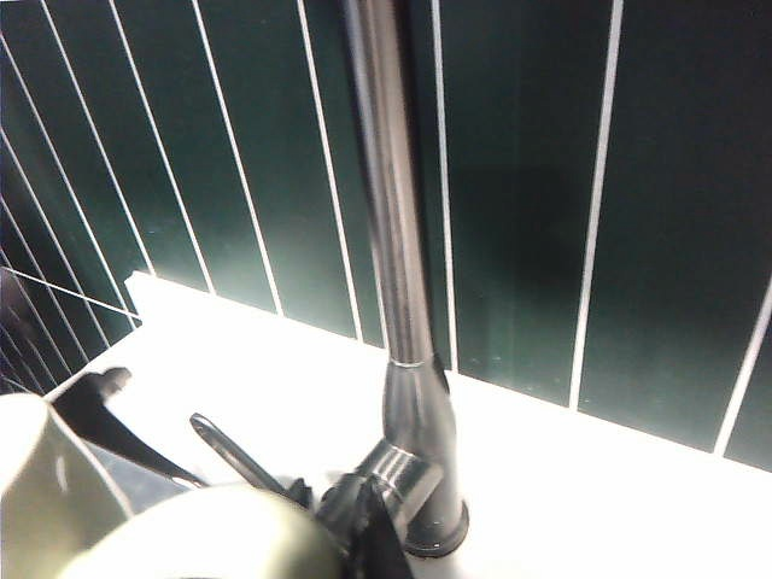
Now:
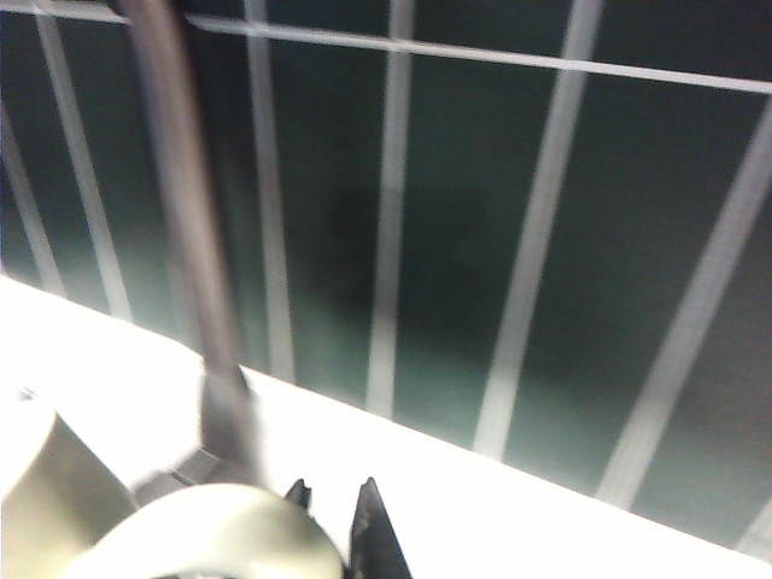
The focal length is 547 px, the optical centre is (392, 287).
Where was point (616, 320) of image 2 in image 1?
out of view
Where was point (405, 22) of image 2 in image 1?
out of view
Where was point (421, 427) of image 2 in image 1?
[622, 419]
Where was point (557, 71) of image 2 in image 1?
out of view
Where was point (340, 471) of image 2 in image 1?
[520, 466]
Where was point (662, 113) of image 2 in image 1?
out of view
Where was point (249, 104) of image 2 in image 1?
[426, 70]
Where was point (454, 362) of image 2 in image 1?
[672, 344]
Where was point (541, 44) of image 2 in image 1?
out of view
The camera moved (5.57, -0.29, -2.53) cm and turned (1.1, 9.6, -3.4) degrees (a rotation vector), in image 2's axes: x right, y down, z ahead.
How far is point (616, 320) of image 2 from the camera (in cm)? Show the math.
In image 1: out of view, so can't triangulate
Depth by eye ≈ 26.8 cm
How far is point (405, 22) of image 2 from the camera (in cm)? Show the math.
In image 1: out of view, so can't triangulate
Depth by eye ≈ 24.2 cm
